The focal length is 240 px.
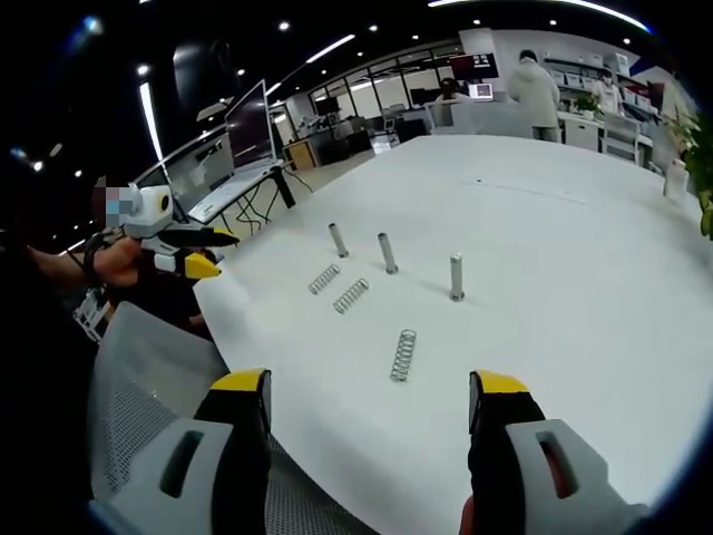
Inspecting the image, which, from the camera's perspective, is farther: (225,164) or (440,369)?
(225,164)

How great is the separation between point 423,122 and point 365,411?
491.4 centimetres

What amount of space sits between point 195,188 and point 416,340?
6.250m

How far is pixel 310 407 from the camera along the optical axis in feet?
0.660

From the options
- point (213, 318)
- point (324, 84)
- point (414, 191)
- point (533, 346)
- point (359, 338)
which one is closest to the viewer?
point (533, 346)

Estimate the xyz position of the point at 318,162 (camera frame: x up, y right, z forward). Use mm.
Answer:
(2383, -1032, 4625)

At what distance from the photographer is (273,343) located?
0.280 meters

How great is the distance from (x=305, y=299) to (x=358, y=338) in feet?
0.376

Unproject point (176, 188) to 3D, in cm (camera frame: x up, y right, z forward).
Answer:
(201.9, -456.5, 405.3)

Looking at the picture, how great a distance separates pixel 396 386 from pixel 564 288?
226mm

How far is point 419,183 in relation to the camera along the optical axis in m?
0.545

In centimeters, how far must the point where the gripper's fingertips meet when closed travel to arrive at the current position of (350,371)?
10.7

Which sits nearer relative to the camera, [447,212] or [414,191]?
[447,212]

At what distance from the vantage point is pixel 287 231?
1.793ft

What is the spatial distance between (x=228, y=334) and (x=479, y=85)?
3.694 metres

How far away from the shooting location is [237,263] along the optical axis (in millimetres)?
504

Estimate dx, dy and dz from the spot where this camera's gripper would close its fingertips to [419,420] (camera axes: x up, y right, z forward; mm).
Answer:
(-62, 41, 41)

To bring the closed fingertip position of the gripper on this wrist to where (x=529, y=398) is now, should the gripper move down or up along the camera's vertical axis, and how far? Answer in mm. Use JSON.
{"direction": "up", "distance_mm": 18}

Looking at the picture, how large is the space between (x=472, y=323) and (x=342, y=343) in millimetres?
143

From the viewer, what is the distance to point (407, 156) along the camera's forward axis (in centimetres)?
78.4

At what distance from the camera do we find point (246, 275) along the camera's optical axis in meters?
0.441

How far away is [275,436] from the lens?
181 millimetres

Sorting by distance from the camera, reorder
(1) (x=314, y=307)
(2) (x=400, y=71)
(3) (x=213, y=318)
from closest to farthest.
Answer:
1. (1) (x=314, y=307)
2. (3) (x=213, y=318)
3. (2) (x=400, y=71)

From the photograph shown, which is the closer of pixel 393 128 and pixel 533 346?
pixel 533 346

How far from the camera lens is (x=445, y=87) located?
75.69 inches

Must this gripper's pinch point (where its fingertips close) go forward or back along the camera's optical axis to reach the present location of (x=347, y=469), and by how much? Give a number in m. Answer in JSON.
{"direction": "forward", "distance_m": 0.020}

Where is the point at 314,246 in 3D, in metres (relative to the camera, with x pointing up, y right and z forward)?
(0.049, -0.098, 0.442)
